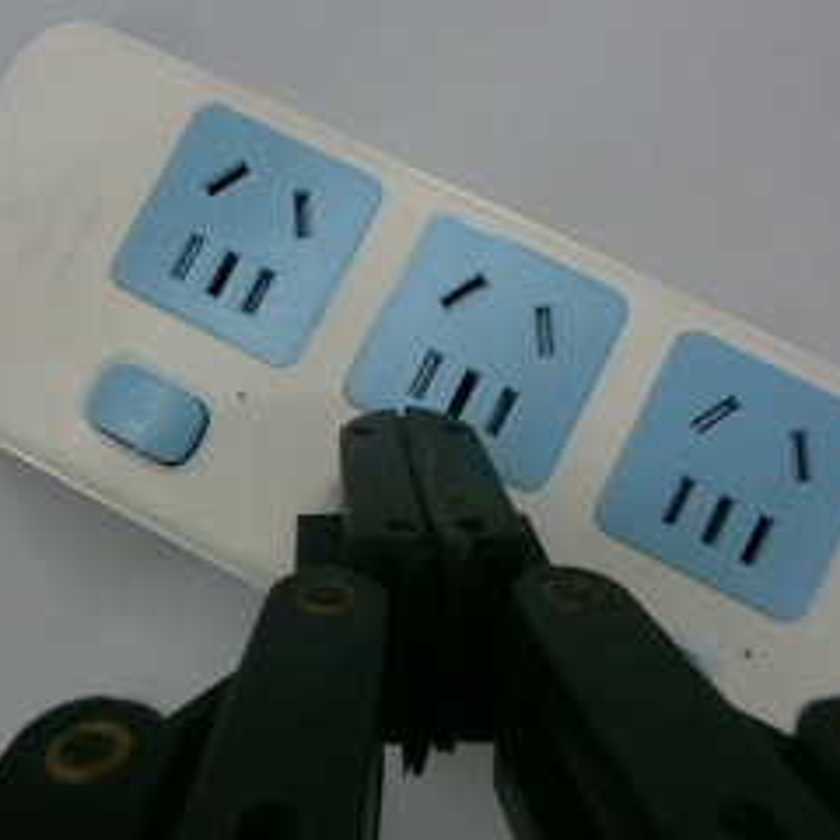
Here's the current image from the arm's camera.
Is the blue switch at column 145, row 411 wider than 3 centimeters across? Return a boolean. false
Which way, right or left, should the power strip at column 194, row 285 be shifted to be centred horizontally in the image? right
Does the blue switch at column 145, row 411 have to move left or right to be centred horizontally in the picture? right
